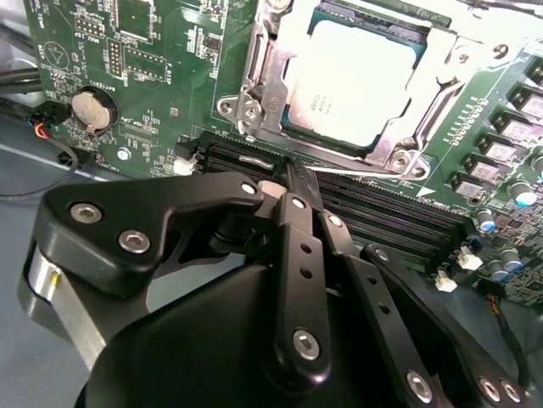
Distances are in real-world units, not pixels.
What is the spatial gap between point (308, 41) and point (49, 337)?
151 mm

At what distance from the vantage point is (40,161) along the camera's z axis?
0.193 m

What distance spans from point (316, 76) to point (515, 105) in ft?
0.257

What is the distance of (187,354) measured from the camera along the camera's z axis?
0.061m

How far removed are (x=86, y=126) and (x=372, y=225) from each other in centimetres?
16.5

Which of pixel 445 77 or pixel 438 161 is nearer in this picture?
pixel 445 77

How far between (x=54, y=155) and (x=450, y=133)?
21.2 cm

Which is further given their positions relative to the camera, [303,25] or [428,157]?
[428,157]

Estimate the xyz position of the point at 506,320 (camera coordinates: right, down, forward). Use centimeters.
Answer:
(13.4, 6.7, 18.8)

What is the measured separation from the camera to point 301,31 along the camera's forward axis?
0.124 meters

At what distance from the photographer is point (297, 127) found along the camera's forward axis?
0.151 m

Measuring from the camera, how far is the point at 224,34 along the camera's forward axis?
0.137 m

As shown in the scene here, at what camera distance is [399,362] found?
0.233 feet

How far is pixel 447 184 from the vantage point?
0.160 meters

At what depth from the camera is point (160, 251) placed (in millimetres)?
75

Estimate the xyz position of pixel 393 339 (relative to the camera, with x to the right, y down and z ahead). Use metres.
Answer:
(0.028, 0.032, 0.077)

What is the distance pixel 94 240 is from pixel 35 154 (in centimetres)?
16.6

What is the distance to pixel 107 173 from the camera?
0.651 feet

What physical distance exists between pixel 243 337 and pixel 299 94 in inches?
4.00

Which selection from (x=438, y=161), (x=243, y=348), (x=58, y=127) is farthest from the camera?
(x=58, y=127)

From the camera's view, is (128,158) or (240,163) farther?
(128,158)

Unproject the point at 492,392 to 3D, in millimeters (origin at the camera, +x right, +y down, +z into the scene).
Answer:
(52, 45, 78)

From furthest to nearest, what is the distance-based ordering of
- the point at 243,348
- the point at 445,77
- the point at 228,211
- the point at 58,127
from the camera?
1. the point at 58,127
2. the point at 445,77
3. the point at 228,211
4. the point at 243,348
